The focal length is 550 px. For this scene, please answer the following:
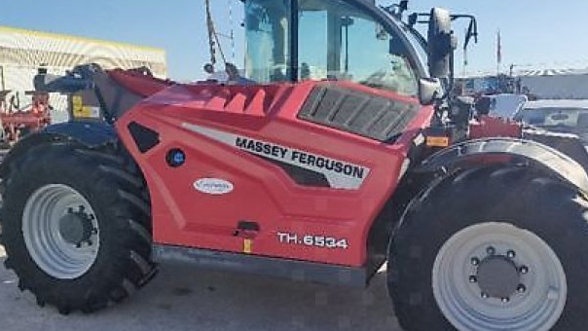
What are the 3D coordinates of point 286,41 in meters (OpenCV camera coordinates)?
(-0.05, -0.90, 4.05)

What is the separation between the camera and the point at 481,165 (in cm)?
329

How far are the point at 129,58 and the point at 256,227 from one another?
144 ft

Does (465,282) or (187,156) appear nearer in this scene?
(465,282)

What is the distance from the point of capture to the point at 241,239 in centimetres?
381

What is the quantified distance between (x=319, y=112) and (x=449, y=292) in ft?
4.65

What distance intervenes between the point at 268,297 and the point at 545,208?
2384 mm

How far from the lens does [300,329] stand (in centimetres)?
395

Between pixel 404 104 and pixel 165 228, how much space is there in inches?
75.8

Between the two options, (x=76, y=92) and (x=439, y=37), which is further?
(x=76, y=92)

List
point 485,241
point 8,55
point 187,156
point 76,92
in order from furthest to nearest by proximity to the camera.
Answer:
point 8,55 > point 76,92 > point 187,156 > point 485,241

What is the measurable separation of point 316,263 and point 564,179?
5.20 ft

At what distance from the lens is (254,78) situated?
4.25 metres

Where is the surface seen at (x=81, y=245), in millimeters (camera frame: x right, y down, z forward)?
(-1702, 645, 4505)

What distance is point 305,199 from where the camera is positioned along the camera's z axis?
3.59 meters

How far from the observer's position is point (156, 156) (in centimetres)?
403

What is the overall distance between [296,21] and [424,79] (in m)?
1.01

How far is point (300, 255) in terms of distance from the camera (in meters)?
3.63

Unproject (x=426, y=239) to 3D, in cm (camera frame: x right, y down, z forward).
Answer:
(78, 44, 320)

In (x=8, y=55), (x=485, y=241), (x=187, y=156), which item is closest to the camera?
(x=485, y=241)

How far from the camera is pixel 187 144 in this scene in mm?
3908

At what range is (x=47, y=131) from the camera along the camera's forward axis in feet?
15.1

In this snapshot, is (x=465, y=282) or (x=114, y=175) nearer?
(x=465, y=282)
